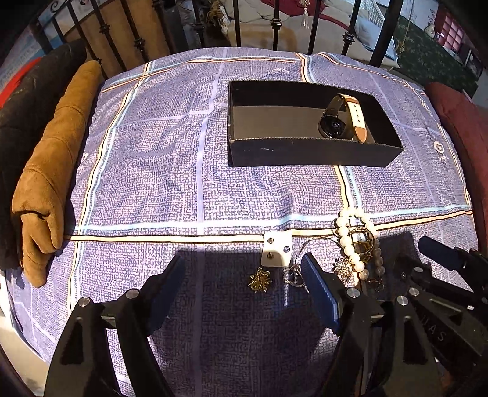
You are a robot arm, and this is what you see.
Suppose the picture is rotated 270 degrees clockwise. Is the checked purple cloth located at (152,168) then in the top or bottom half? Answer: bottom
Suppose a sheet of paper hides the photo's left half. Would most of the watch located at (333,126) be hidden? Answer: no
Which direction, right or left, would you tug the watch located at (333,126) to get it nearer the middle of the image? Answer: left
